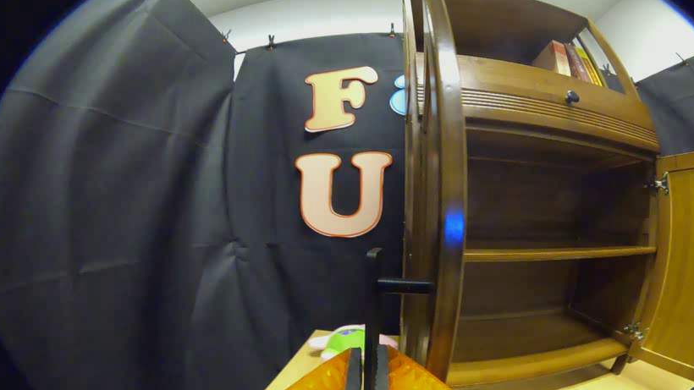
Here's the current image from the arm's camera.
Q: Give me the range from the camera to the spot at 389,127. (in inches) Leave out the unit.
A: 38.5
Q: How far away from the viewer does the spot at 366,54 sit? (in inches) Leave out the unit.
A: 42.2
Q: Order the spot at 223,348 and the spot at 313,92 by distance to the camera: which is closest?
A: spot at 223,348
Q: Tell me the distance between the spot at 366,54 and the spot at 326,84. (in inches) Leave out the unit.
A: 10.1
Q: The spot at 326,84 is how far from the camera? (in inches) Leave out the unit.
A: 41.3
Q: what's the real distance the spot at 223,348 to the spot at 313,92
(in inches) Leave out the unit.
A: 45.0
Q: Judging from the image, how far is the spot at 389,127 from the spot at 303,313? (in inches) Leave out the unit.
A: 35.7
Q: Is the spot at 303,313 at a shallower depth than the spot at 524,341?
A: no
